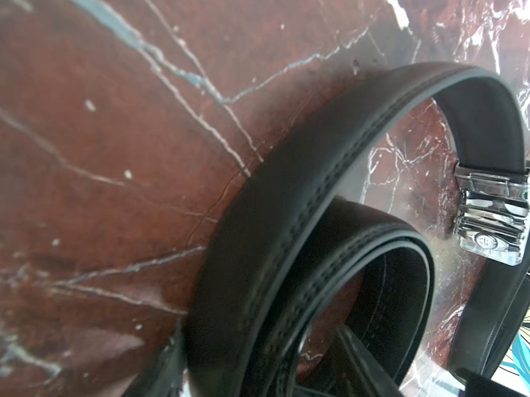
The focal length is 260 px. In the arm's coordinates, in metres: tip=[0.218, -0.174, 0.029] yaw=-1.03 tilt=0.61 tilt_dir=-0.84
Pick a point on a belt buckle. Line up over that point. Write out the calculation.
Belt buckle: pixel (499, 196)
Spot straight below the gripper: (237, 307)
Error right in the image ≈ 0.197 m
Error up in the image ≈ 0.012 m
Image right, in the arm's axes = (cos(yaw), sin(yaw)) = (cos(-1.03), sin(-1.03)) = (0.515, -0.857)
Image up, in the arm's axes = (-sin(yaw), cos(yaw)) = (0.857, 0.515)
Move = error right * image right + error up * image up = 0.197 * (0.515, -0.857) + 0.012 * (0.857, 0.515) = (0.112, -0.163) m
New position = tip + move = (0.218, -0.174) + (0.112, -0.163) = (0.330, -0.337) m
Distance to move = sqrt(0.112^2 + (-0.163)^2) = 0.198 m
Lined up before moving (within 0.02 m)? 0.198 >= 0.02, so no
